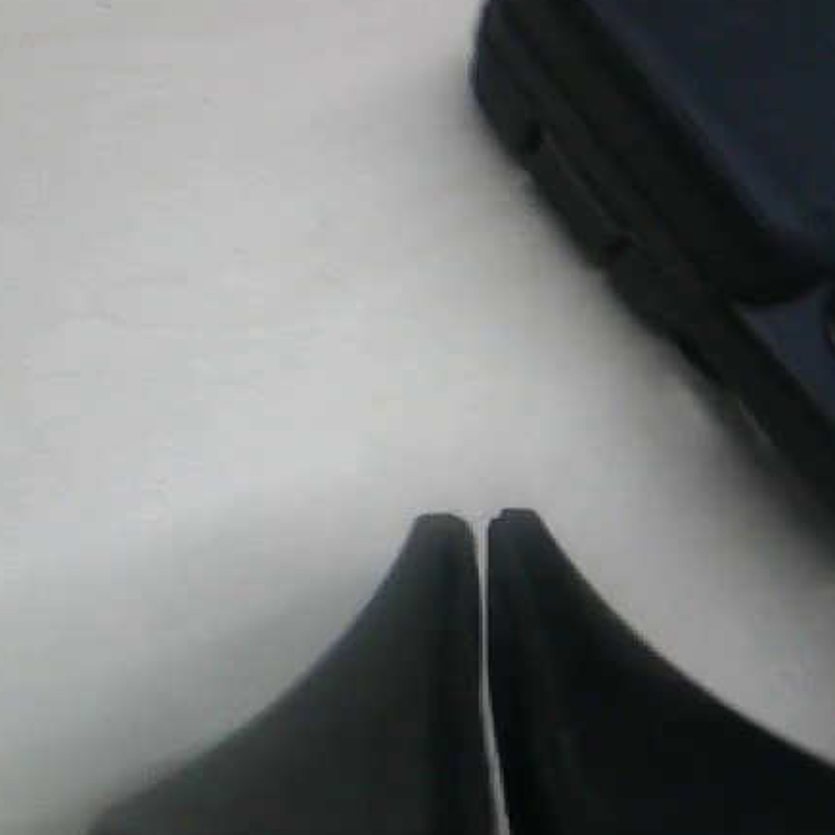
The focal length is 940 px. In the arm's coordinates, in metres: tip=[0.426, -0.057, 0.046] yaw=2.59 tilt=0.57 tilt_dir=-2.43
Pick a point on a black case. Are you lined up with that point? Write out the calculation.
Black case: pixel (736, 123)
Where the gripper would land: (410, 594)
Error right in the image ≈ 0.049 m
Error up in the image ≈ 0.083 m
Image right, in the arm's axes = (cos(yaw), sin(yaw)) = (cos(2.59), sin(2.59)) = (-0.852, 0.524)
Image up, in the arm's axes = (-sin(yaw), cos(yaw)) = (-0.524, -0.852)
Move = error right × image right + error up × image up = 0.049 × (-0.852, 0.524) + 0.083 × (-0.524, -0.852) = (-0.085, -0.045) m
Target = tip + move = (0.426, -0.057) + (-0.085, -0.045) = (0.341, -0.102) m
Distance to move = √((-0.085)² + (-0.045)²) = 0.096 m
Lined up (within 0.02 m)? 0.096 ≥ 0.02, so no
